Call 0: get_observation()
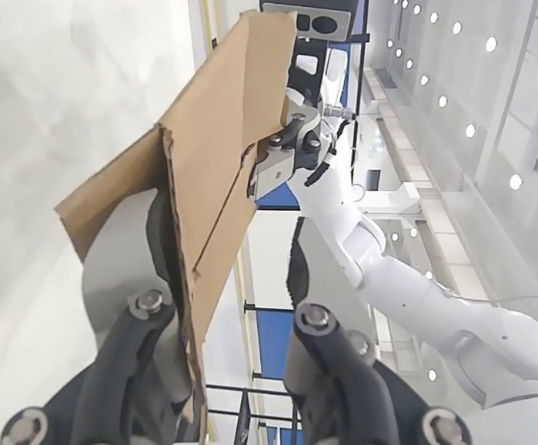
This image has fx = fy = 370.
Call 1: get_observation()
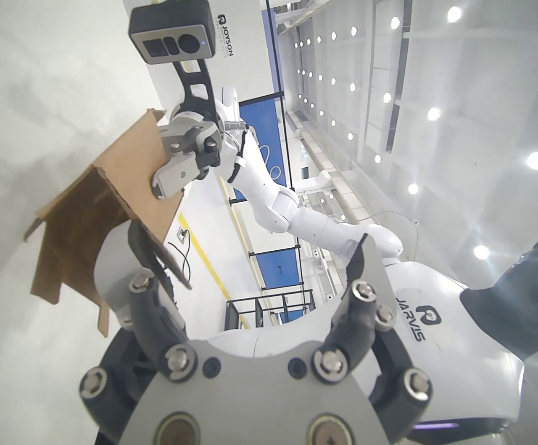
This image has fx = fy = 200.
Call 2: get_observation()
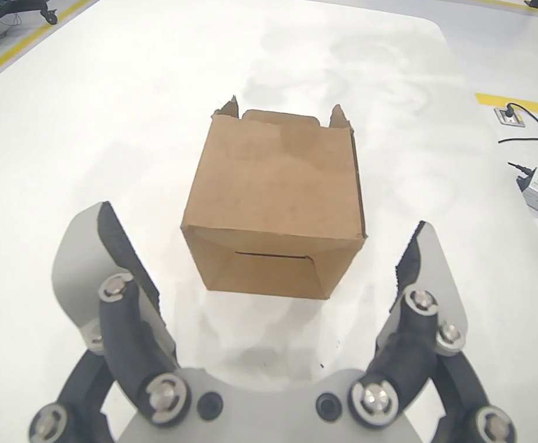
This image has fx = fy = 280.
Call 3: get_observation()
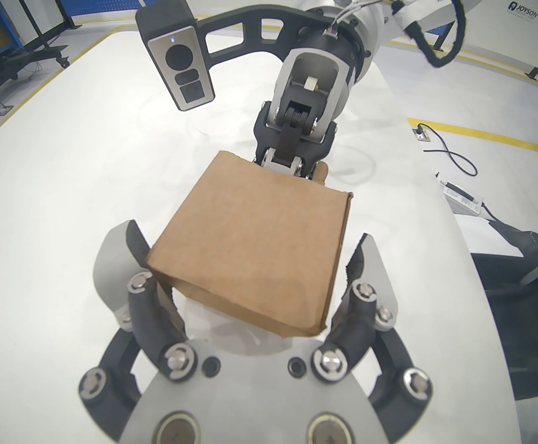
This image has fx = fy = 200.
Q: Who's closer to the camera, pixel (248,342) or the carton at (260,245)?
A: the carton at (260,245)
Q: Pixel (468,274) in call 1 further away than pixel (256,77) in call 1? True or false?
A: true
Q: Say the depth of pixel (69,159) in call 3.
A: 0.7 ft
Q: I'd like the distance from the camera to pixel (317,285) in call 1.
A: 17.8 ft
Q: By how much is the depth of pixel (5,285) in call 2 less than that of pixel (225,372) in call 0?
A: 11.1 ft
